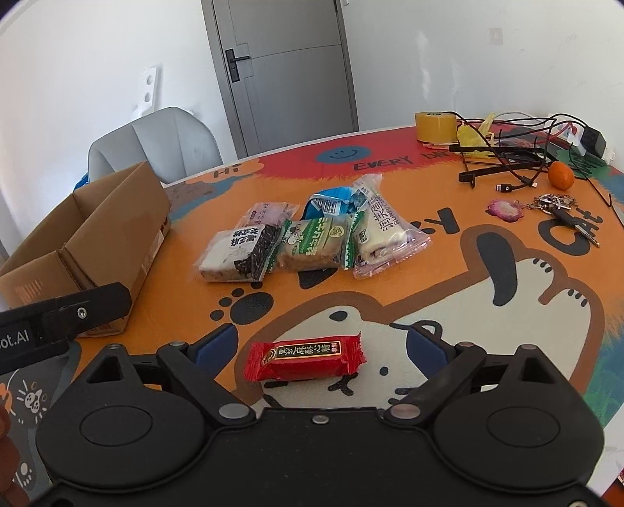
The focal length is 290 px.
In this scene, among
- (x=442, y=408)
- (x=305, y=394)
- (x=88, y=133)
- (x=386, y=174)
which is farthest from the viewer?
(x=88, y=133)

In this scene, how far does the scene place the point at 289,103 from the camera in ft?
5.632

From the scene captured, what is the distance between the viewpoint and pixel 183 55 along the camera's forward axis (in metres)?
1.334

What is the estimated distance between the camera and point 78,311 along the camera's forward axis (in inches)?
3.50

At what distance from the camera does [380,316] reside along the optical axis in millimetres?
195

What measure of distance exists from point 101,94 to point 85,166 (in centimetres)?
53.6

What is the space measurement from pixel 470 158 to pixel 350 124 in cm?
169.3

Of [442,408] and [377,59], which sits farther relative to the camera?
[377,59]

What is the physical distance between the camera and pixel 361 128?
6.085 feet

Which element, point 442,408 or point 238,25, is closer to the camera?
point 442,408

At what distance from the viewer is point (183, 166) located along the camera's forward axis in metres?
0.897

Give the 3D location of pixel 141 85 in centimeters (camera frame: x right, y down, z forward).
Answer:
(-113.1, -107.8, 133.2)

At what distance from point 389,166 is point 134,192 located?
33.7cm

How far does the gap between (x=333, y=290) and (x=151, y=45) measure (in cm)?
199.1

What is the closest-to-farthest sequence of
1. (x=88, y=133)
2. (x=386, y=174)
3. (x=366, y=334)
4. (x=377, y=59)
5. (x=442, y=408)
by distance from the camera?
(x=442, y=408) → (x=366, y=334) → (x=386, y=174) → (x=377, y=59) → (x=88, y=133)

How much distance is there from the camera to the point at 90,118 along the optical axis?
133.3cm

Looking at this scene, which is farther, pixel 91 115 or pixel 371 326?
pixel 91 115

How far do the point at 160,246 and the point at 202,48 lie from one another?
67.64 inches

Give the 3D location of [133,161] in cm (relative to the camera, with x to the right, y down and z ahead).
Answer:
(-62.3, -31.9, 78.5)

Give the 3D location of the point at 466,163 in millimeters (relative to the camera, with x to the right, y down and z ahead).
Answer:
(215, -138, 379)

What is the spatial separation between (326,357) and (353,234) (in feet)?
0.371

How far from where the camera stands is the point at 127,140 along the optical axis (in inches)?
30.13

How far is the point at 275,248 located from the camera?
25.0 cm
